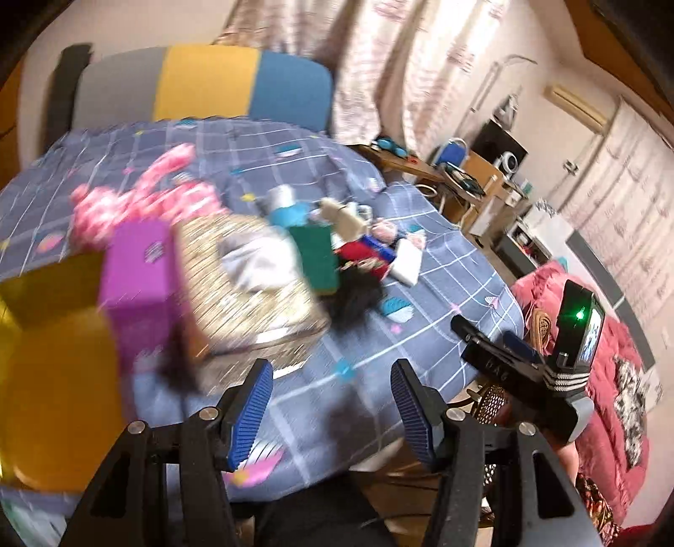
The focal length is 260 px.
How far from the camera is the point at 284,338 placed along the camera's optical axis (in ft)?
0.66

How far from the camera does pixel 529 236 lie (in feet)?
6.92

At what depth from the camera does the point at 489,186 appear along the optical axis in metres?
1.82

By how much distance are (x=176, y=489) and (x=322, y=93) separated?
1299 mm

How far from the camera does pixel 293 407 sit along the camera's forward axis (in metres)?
0.25

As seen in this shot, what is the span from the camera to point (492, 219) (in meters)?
2.15

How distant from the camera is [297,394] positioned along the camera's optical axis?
0.871ft

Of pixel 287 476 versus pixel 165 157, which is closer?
pixel 287 476

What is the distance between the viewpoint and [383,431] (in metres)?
0.28

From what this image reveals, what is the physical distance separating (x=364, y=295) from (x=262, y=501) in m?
0.28

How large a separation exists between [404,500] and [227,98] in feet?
4.77

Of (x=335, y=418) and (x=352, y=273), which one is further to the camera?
(x=352, y=273)

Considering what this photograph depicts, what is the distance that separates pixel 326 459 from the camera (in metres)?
0.24

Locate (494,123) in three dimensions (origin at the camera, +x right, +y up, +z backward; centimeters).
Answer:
(155.0, 162.5, -168.9)

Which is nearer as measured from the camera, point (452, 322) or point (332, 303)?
point (452, 322)

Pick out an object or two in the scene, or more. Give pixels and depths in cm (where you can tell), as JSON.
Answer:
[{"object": "green-yellow sponge", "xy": [320, 256], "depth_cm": 36.1}, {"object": "gold tissue box", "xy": [248, 290], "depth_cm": 20.5}, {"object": "gold tin tray", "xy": [46, 357]}, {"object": "pink spotted plush", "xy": [147, 197], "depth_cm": 25.5}]

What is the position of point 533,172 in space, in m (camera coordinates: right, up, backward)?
(2.248, 1.351, -1.987)

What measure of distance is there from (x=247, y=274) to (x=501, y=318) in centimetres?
60.9
